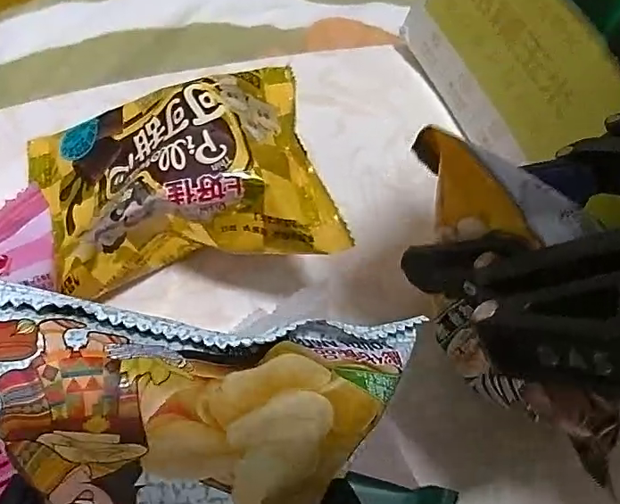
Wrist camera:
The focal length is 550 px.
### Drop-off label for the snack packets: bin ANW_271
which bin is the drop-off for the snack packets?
The snack packets go to bin ANW_271.

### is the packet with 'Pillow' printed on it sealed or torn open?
It looks sealed and puffed up.

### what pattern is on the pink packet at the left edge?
Pink and white stripes

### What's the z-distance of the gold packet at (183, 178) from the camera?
172 millimeters

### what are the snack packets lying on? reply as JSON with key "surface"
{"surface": "white cloth or sheet with coloured bands"}

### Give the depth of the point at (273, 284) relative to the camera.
222 millimeters

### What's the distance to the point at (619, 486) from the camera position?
226 millimeters

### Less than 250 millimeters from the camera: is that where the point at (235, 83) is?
yep

